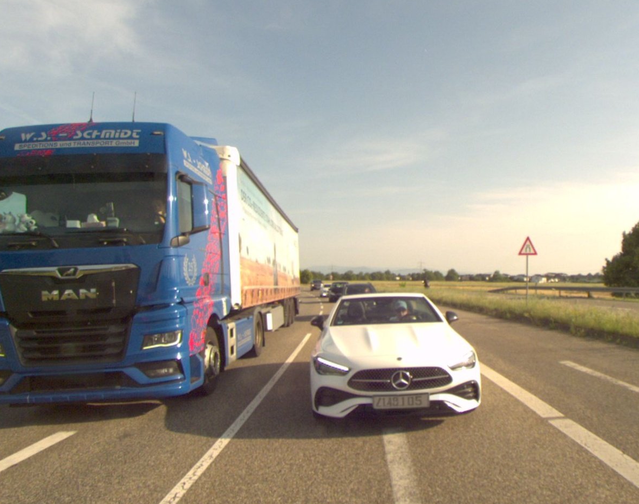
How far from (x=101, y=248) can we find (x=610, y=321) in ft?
37.3

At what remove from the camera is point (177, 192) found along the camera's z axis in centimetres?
628

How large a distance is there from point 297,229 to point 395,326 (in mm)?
14751

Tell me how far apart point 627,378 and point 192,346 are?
6.54 meters

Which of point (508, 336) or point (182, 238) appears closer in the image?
point (182, 238)

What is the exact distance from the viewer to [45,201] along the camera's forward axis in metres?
7.73

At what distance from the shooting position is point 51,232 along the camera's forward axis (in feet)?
23.6

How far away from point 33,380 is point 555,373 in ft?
25.0

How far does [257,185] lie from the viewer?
11.2 metres

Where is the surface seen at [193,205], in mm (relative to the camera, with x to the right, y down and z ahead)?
(-1503, -549, 6293)

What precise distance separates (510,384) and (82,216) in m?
6.74

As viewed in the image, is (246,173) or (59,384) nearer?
(59,384)

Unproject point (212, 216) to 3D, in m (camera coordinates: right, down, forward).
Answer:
(-1.63, -0.53, 8.06)

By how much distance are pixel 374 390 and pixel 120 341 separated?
9.89 feet

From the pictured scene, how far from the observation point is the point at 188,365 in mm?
6256

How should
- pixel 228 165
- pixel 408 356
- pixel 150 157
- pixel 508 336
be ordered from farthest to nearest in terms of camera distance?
pixel 508 336, pixel 228 165, pixel 150 157, pixel 408 356

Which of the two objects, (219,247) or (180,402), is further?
(219,247)

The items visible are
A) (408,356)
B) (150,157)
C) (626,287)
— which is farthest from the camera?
(626,287)

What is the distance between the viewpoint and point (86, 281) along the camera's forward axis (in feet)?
19.1

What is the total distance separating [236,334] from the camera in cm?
874

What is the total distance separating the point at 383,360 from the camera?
5.04 metres

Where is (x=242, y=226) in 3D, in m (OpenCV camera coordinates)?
(-1.39, -0.45, 9.50)

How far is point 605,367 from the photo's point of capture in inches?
314
